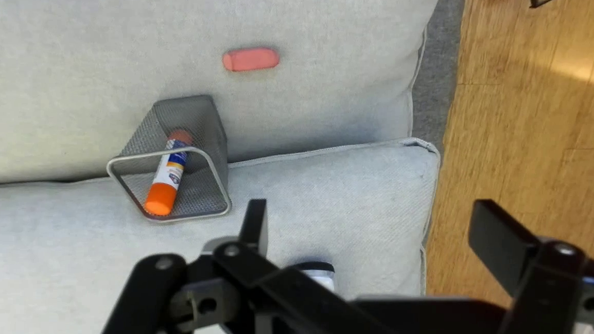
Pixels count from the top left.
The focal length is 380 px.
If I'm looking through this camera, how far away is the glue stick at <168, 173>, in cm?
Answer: 40.3
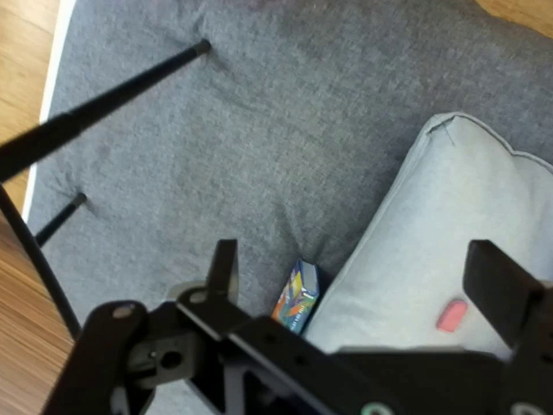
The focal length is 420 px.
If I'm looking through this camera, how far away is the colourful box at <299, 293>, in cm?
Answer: 72.8
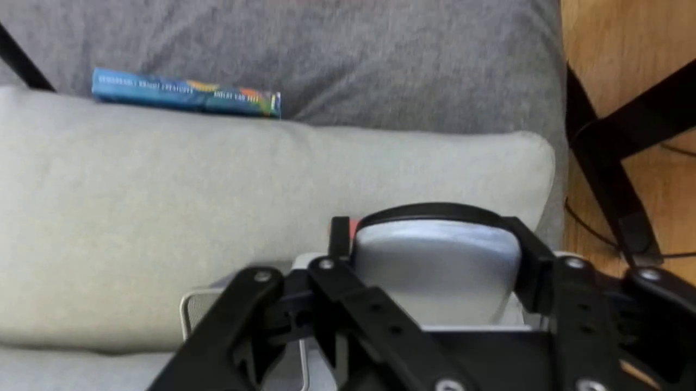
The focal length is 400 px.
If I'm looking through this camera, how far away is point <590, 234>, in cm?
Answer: 109.8
